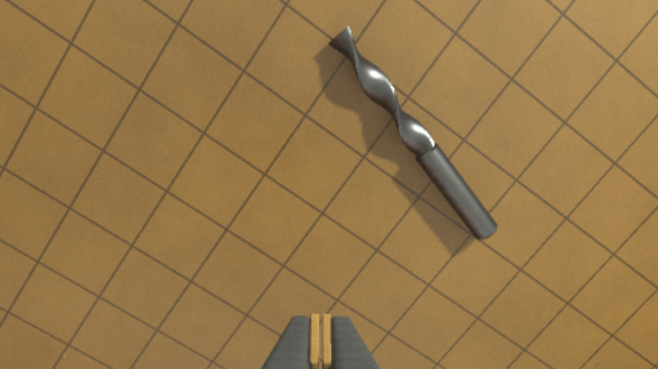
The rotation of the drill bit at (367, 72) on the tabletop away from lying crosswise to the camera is 51°.
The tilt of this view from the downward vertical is 13°.
